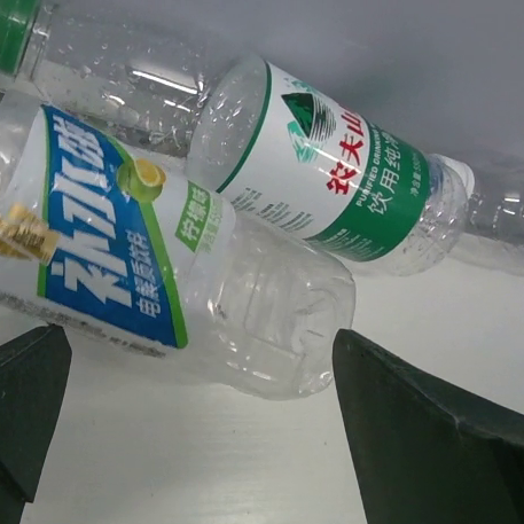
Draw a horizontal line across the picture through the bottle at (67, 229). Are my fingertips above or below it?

below

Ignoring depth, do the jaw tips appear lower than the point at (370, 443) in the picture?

no

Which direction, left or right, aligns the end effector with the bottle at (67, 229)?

left

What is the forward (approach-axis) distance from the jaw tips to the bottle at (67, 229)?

2 cm

